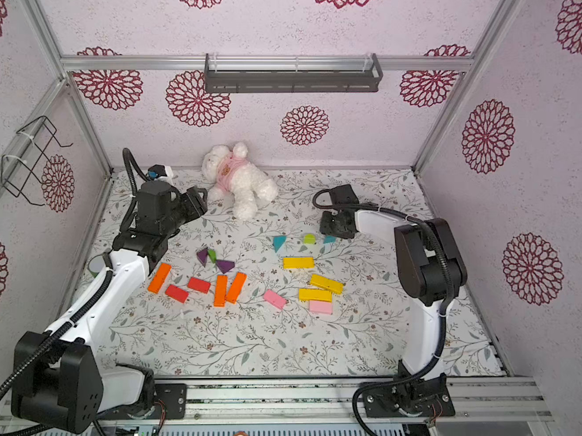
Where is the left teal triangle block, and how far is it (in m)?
(279, 240), 1.034 m
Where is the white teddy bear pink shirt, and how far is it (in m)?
(230, 172), 1.112 m
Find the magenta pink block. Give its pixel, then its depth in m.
(271, 297), 0.913 m
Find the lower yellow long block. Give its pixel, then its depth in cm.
(304, 294), 92.1 cm
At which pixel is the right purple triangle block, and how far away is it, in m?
(224, 266), 0.968 m
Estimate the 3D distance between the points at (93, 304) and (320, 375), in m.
0.58
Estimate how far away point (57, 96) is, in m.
0.91
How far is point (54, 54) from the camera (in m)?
0.90
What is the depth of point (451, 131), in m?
1.09
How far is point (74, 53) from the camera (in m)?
0.93
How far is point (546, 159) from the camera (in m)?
0.76
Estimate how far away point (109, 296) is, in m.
0.49
